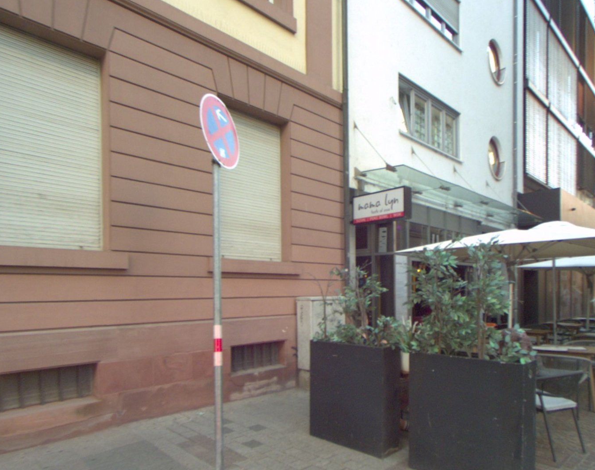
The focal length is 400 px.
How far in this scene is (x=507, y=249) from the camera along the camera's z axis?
5.37m

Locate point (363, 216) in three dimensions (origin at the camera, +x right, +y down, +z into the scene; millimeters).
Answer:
(1120, -278, 7040)

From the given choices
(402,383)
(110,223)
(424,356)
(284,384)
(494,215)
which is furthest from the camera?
(494,215)

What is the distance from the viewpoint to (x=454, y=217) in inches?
404

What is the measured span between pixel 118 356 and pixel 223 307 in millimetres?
1491

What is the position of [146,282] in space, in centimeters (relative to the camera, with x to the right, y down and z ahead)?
(-172, 55, 452)

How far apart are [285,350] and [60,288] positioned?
10.3 ft

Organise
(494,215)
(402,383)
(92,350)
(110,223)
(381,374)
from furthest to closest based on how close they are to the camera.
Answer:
(494,215) > (110,223) > (92,350) > (402,383) > (381,374)

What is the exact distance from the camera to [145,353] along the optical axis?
4.37 meters

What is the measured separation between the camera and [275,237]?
6.28m

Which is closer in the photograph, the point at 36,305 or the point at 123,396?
the point at 36,305

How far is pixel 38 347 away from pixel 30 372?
0.24 m

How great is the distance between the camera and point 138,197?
4.63 metres

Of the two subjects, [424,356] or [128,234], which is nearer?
[424,356]

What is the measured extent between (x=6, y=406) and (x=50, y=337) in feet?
2.46

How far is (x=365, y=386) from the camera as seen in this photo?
11.4ft

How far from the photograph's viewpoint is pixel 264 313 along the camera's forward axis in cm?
569

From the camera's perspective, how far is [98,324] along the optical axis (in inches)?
161

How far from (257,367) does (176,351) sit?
1.51 m

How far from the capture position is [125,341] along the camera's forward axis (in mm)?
4269

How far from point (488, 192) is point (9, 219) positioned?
11.4 metres

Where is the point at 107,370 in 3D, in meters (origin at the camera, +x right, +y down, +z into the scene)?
(-2.02, 1.44, 4.06)

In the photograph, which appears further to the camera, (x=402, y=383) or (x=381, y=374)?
(x=402, y=383)
